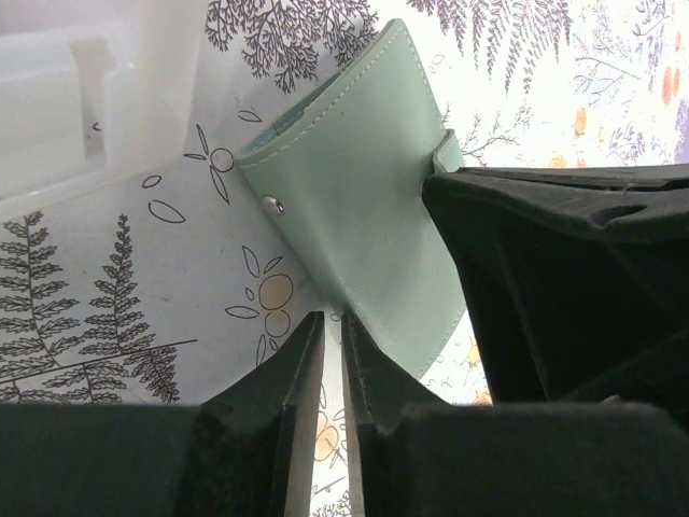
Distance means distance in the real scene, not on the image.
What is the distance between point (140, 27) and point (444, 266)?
0.395 feet

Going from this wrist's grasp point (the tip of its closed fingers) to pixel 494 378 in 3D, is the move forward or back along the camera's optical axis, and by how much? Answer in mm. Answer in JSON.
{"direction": "back", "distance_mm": 24}

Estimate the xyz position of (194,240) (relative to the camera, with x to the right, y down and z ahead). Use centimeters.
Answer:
(-3.9, -0.5, 11.9)

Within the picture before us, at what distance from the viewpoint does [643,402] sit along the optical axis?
76mm

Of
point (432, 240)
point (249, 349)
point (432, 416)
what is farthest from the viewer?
point (432, 240)

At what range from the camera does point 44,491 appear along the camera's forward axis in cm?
3.0

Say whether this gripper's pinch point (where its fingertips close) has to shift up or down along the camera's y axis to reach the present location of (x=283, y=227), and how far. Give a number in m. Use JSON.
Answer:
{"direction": "up", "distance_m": 0.029}

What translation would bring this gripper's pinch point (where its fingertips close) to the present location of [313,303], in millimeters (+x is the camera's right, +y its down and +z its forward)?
(-6, -6, 2)

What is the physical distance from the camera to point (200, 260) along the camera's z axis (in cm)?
12.1

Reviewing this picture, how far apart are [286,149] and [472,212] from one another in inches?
2.10

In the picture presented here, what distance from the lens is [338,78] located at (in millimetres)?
135

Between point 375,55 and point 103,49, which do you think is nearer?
point 103,49

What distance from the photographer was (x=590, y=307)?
0.099 metres

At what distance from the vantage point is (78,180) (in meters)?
0.069

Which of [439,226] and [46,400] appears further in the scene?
[439,226]

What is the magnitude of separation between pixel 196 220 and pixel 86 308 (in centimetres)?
3.3

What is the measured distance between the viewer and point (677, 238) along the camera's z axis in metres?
0.065

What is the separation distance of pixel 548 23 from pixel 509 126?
7.1cm

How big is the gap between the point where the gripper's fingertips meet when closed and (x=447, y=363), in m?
0.088

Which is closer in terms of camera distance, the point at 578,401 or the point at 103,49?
the point at 103,49

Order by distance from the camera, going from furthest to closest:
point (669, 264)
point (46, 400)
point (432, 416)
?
point (46, 400) > point (669, 264) > point (432, 416)

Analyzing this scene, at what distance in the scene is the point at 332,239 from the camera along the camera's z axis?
138mm

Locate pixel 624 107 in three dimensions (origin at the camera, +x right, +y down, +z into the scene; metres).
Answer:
(0.221, -0.119, 0.365)

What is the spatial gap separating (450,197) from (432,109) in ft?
0.143

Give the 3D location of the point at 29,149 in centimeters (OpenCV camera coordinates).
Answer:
(-4.2, -1.5, 6.1)

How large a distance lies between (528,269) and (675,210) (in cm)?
4.8

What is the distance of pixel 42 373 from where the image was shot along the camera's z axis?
3.82 inches
